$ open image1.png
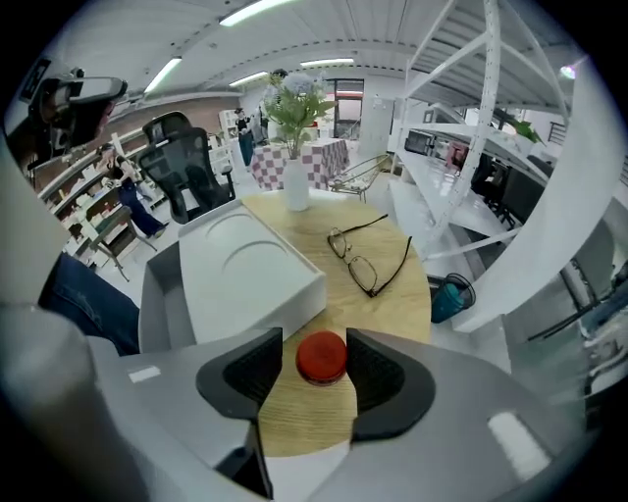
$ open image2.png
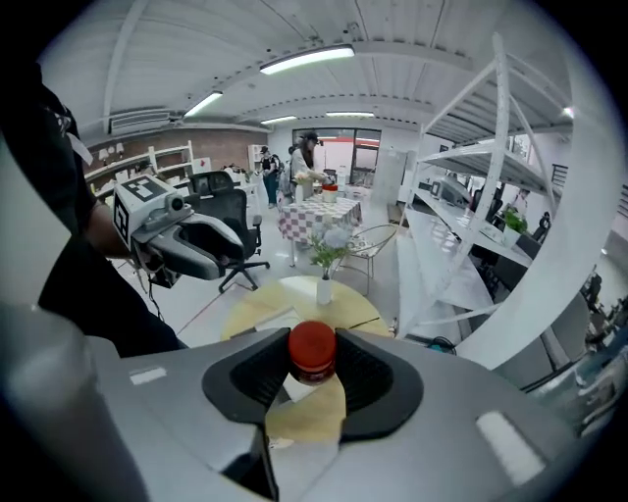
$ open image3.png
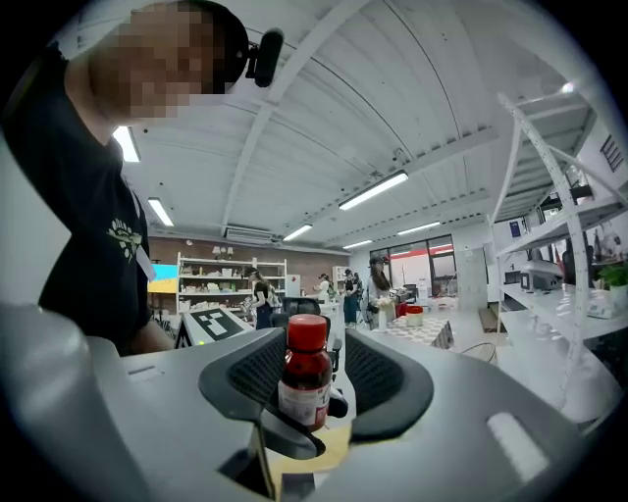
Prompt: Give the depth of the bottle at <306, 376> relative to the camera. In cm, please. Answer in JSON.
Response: {"value_cm": 9.0}

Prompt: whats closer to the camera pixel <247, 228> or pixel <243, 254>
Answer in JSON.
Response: {"value": "pixel <247, 228>"}

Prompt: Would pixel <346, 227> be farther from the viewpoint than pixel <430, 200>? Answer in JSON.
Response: {"value": true}

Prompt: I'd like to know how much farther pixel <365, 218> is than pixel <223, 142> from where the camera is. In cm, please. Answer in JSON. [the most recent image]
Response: {"value_cm": 247.4}

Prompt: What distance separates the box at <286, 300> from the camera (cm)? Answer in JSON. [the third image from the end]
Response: {"value_cm": 13.2}

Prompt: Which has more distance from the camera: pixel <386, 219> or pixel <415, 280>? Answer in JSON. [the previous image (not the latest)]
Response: {"value": "pixel <386, 219>"}

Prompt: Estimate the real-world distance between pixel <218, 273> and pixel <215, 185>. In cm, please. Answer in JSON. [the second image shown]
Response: {"value_cm": 106.2}

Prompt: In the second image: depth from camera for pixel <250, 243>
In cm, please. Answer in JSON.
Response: {"value_cm": 131.3}

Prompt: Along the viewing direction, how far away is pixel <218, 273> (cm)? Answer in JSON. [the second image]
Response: {"value_cm": 14.1}

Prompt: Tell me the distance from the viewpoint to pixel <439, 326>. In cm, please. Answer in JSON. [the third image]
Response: {"value_cm": 111.9}

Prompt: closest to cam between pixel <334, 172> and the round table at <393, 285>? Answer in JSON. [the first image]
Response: {"value": "round table at <393, 285>"}

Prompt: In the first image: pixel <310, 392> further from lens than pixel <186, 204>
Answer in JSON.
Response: {"value": false}

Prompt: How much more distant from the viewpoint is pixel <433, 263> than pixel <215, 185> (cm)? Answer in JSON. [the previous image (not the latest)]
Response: {"value_cm": 17.4}

